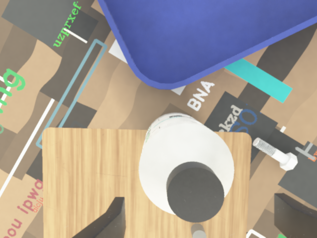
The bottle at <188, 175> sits 0.147m from the camera.
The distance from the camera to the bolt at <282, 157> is 0.292m.
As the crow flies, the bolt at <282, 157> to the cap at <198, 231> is 0.115m.
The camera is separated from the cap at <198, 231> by 0.296m.
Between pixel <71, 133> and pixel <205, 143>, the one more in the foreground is pixel <205, 143>.
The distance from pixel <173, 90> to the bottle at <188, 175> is 0.162m.
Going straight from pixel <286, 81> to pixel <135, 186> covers 0.194m.
